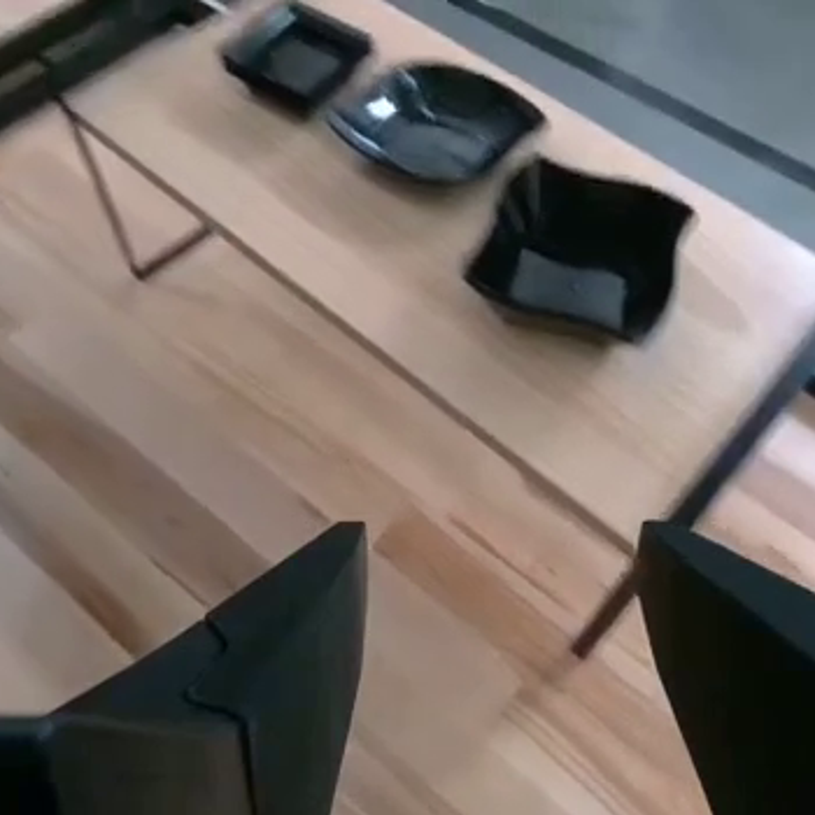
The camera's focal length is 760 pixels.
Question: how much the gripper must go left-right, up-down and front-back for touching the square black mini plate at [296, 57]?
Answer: 9.4 centimetres left, then 9.8 centimetres up, then 37.2 centimetres forward

